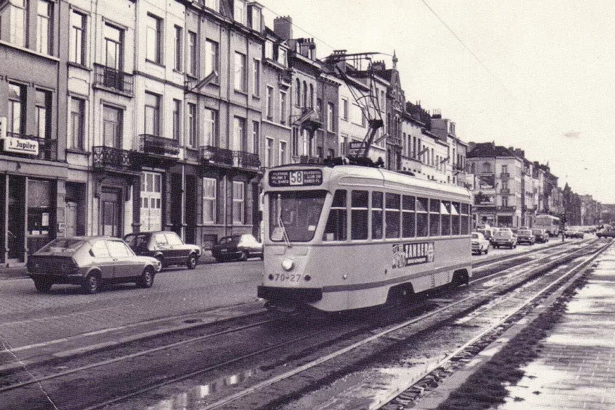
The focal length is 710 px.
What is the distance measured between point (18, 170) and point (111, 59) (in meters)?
8.15

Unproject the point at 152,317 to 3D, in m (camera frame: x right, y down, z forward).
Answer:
(-3.08, 2.24, 14.09)

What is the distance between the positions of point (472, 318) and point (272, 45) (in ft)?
118

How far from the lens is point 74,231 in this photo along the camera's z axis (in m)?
30.5

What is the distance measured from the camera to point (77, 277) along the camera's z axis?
58.7 feet

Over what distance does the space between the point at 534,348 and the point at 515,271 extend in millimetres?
18571

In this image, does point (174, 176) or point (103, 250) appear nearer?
point (103, 250)

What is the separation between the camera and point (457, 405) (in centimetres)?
706

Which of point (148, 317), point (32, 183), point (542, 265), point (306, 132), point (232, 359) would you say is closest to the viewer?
point (232, 359)

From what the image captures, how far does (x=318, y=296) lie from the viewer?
1230 centimetres

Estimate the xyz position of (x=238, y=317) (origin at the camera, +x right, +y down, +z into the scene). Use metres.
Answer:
(-1.37, 2.23, 13.98)

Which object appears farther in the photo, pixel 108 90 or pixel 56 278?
pixel 108 90

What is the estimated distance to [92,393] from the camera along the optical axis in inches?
301

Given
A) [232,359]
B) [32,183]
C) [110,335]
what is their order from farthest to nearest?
[32,183] → [110,335] → [232,359]

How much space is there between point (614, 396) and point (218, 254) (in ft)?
91.5

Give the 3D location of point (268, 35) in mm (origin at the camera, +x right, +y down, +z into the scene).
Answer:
(-2564, -11243, 46822)

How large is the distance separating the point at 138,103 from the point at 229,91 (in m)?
8.50

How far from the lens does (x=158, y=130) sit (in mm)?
35910

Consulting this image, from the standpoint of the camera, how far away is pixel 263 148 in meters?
45.7

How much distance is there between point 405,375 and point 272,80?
130 ft

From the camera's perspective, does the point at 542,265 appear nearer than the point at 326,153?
Yes

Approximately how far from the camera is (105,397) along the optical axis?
746 cm

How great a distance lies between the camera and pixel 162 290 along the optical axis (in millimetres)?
19724
